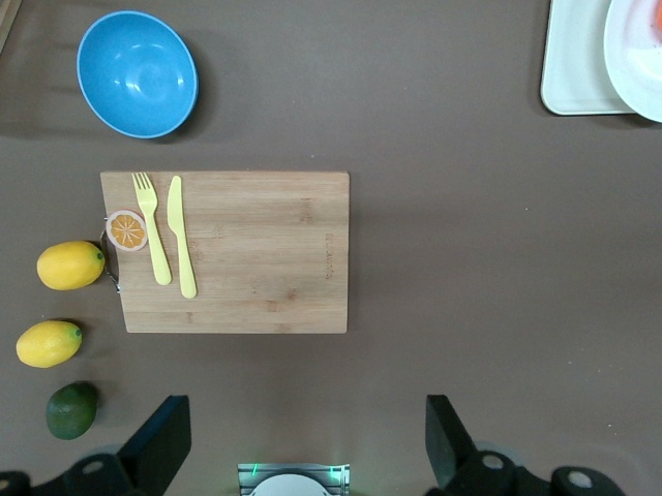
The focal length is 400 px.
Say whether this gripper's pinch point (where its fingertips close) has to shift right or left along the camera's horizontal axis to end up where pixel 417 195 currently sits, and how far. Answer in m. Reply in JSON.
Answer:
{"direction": "right", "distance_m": 0.125}

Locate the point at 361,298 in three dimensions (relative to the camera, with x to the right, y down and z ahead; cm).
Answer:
(4.0, 6.8, 59.6)

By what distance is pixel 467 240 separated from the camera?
572mm

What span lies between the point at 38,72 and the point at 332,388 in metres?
0.593

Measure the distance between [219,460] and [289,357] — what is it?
0.783ft

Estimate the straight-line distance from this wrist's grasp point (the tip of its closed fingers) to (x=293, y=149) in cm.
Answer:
42.0

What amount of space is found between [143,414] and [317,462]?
30.1 cm

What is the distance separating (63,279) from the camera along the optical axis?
1.709ft

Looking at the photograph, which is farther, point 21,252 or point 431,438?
point 21,252

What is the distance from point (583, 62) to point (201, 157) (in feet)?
1.664

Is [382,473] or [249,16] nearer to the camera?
[249,16]

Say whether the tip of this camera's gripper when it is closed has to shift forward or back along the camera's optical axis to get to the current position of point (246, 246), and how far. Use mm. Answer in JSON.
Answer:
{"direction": "forward", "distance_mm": 394}

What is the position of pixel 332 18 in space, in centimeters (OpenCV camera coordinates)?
(-0.2, -28.7, 48.7)

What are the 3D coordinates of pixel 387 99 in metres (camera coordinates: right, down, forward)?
(0.068, -0.197, 0.515)

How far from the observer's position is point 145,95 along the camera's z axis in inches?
19.55

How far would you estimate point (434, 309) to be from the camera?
604mm

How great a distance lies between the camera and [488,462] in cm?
10.3

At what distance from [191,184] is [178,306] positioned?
0.596 feet

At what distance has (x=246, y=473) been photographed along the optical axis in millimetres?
692

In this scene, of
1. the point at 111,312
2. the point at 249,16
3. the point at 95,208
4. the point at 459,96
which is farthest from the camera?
the point at 111,312

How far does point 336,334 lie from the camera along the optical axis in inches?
24.14

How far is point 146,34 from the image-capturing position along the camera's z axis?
0.462 meters

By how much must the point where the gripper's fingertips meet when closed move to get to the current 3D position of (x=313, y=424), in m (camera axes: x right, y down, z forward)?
(-0.023, 0.223, 0.498)

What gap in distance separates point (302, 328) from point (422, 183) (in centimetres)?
27.1

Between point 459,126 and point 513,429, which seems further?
point 513,429

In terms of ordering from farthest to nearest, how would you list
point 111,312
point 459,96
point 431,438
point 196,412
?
point 196,412 → point 111,312 → point 459,96 → point 431,438

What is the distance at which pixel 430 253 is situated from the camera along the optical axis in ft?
1.896
